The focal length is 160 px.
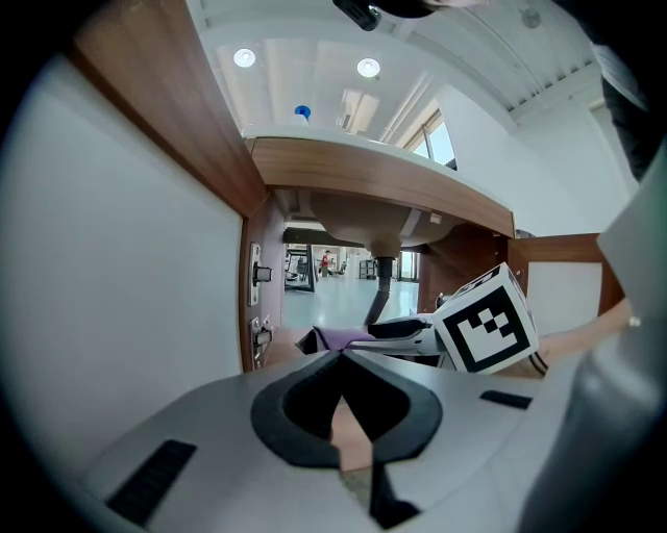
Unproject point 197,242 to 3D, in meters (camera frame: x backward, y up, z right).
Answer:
(-0.070, 0.016, -0.076)

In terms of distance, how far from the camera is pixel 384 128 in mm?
4066

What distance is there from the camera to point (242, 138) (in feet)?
0.281

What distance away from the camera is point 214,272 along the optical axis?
90mm

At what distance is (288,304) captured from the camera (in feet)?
4.286

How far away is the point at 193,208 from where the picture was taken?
6.4 cm

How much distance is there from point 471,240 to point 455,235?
0.066 m

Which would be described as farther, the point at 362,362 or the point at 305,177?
the point at 305,177

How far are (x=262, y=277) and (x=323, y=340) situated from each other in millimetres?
118

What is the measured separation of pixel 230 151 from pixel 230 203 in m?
0.036

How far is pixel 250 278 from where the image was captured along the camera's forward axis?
13.8 centimetres

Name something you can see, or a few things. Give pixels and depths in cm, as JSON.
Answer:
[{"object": "cloth", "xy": [339, 336], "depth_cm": 20.7}]

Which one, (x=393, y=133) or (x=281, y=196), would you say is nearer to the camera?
(x=281, y=196)

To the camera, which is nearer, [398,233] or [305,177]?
[305,177]

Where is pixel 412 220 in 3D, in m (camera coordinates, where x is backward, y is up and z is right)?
(-0.295, 0.104, 0.156)

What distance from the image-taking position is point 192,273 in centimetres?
6.8

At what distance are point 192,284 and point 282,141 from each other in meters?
0.193

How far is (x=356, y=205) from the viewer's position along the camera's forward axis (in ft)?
0.908
